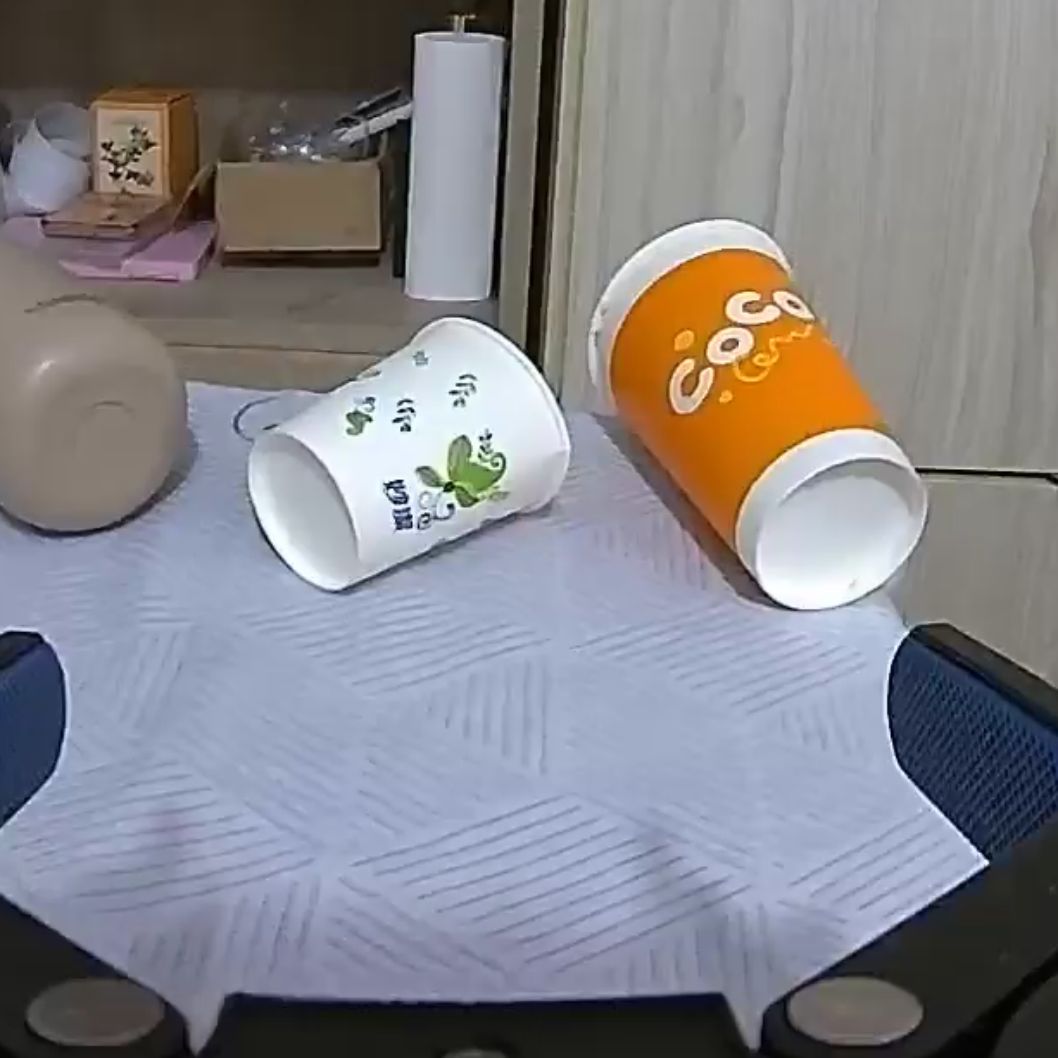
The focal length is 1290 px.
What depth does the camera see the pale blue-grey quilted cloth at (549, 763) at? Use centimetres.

31.5 centimetres

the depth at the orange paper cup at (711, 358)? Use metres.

0.417 metres

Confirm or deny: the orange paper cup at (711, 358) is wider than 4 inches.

no

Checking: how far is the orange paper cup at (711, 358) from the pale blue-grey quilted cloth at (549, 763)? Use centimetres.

15.6 centimetres

